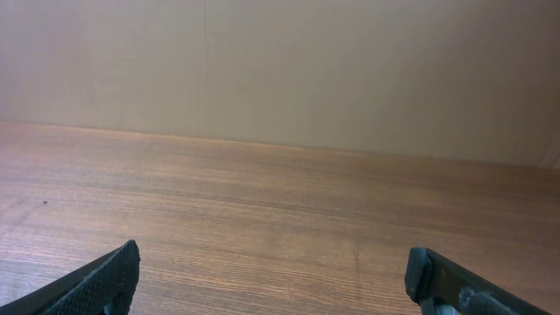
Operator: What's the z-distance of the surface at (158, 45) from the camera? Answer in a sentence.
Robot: The camera's distance to the surface at (158, 45) comes out to 58.0cm.
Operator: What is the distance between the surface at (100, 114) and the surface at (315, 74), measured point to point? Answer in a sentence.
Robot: The segment joining the surface at (100, 114) and the surface at (315, 74) has a length of 50.5cm.
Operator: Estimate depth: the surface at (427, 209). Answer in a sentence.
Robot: From where the picture was taken, the surface at (427, 209) is about 44.1cm away.
